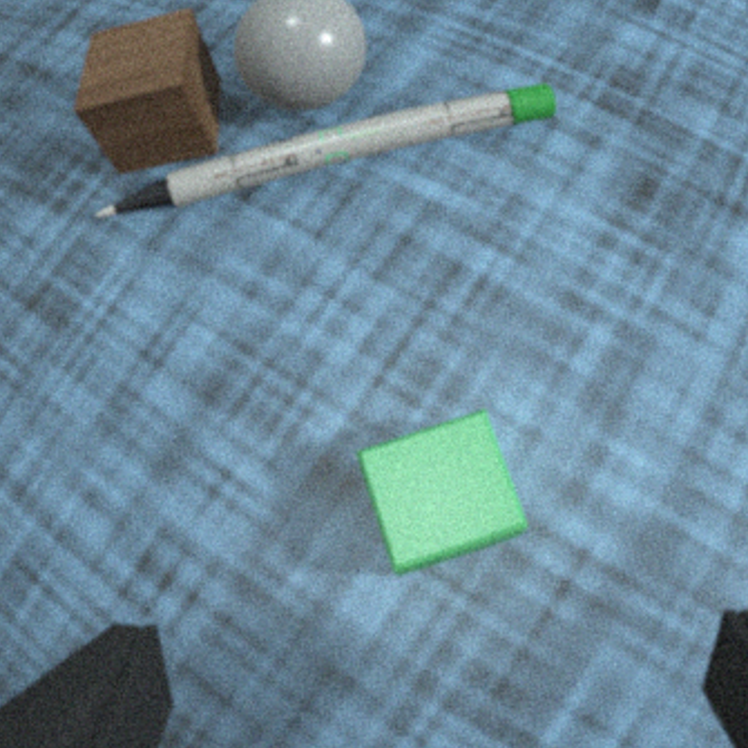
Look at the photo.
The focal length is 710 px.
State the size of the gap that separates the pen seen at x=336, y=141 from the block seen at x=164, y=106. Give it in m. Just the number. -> 0.008
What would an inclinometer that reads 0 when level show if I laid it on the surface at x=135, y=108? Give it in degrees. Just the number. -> 89
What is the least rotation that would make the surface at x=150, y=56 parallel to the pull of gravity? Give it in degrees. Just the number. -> 90
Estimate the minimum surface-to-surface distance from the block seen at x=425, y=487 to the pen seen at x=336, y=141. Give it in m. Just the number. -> 0.086
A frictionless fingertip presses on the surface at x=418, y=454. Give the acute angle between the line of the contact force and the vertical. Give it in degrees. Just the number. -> 0
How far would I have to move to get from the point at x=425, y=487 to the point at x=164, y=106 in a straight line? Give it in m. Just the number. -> 0.129
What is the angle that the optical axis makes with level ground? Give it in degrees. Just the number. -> 69
